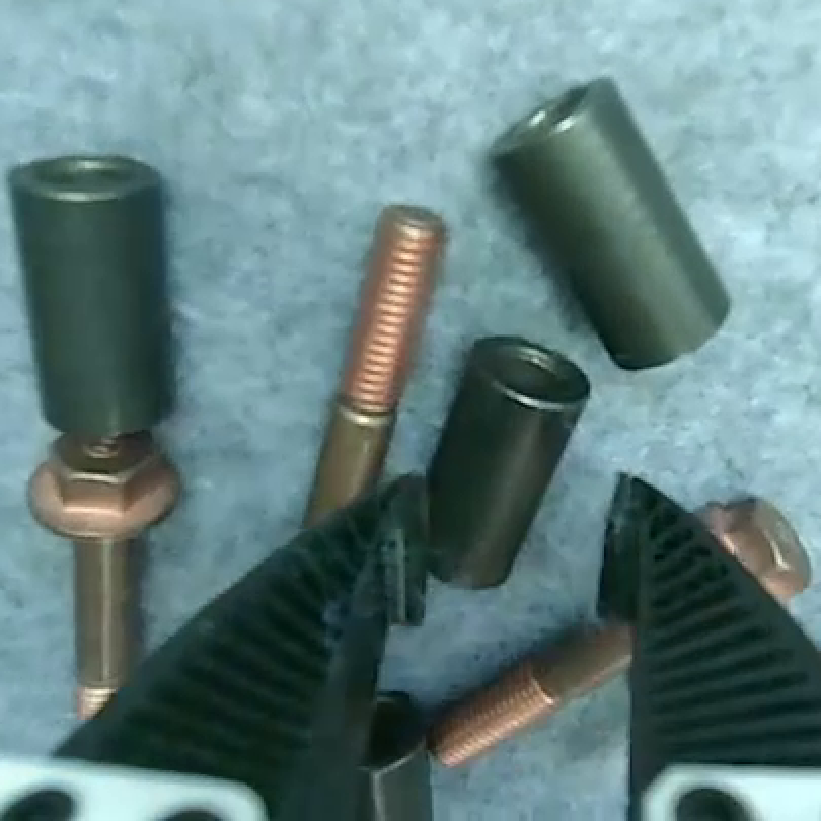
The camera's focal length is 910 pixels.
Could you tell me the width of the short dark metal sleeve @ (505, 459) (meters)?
0.017 meters
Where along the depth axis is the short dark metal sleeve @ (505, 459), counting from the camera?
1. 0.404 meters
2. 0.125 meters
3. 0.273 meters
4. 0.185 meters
2. 0.125 meters
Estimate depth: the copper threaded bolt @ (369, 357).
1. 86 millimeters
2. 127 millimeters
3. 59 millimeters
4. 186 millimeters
2. 127 millimeters
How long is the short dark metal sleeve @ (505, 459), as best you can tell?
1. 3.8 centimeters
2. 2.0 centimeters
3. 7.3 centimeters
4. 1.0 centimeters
1. 3.8 centimeters
